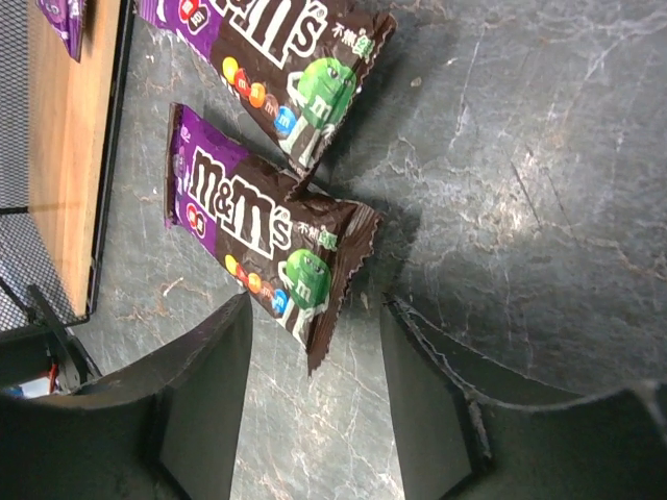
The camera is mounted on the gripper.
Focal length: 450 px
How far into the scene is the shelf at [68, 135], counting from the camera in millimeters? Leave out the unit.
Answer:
320
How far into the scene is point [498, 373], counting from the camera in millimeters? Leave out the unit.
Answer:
82
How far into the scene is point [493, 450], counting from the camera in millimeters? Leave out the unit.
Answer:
54
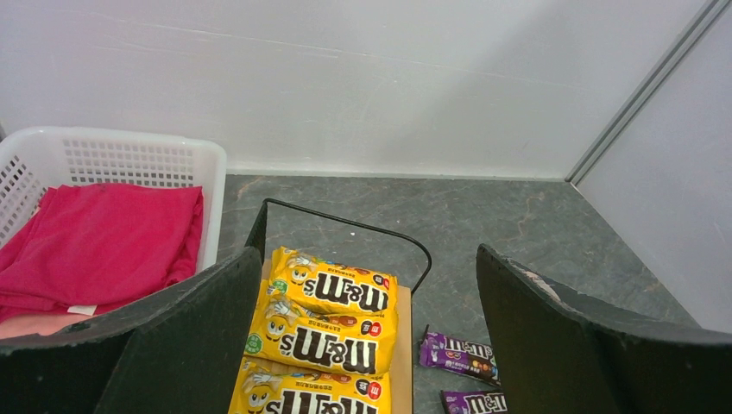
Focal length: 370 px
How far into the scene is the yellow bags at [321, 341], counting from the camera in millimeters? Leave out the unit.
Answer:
287
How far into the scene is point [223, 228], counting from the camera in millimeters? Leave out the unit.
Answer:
581
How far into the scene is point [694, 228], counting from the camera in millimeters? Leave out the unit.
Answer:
746
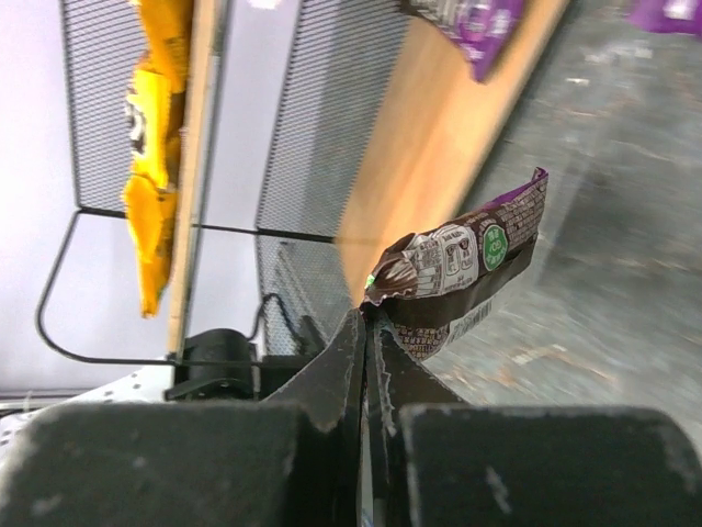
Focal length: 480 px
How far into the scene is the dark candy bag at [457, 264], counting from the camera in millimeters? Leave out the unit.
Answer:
160
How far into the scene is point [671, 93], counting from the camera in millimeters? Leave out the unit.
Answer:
174
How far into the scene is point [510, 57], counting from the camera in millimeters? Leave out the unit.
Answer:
242
